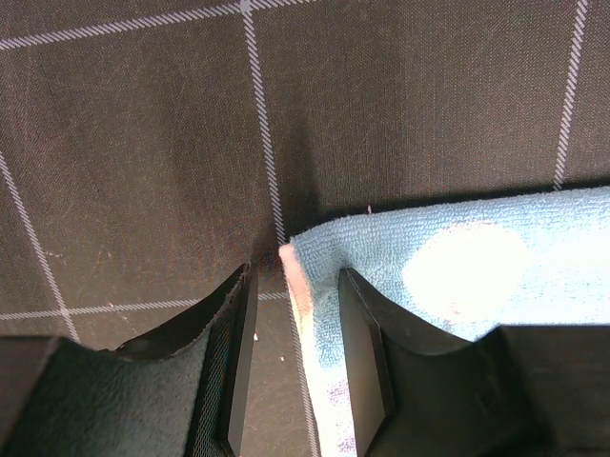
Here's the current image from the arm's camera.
Q: Camera distance of the surface at (x=224, y=305)?
A: 0.102 m
Q: Camera distance of the surface at (x=310, y=77)?
A: 0.127 m
Q: Camera distance of the surface at (x=146, y=14)?
A: 0.122 m
Q: Camera distance of the surface at (x=327, y=194)?
A: 0.142 m
Q: Camera distance of the surface at (x=313, y=275)?
A: 0.149 m
Q: Camera distance of the surface at (x=26, y=388)?
A: 0.031 m
Q: Say the depth of the surface at (x=458, y=320).
A: 0.155 m
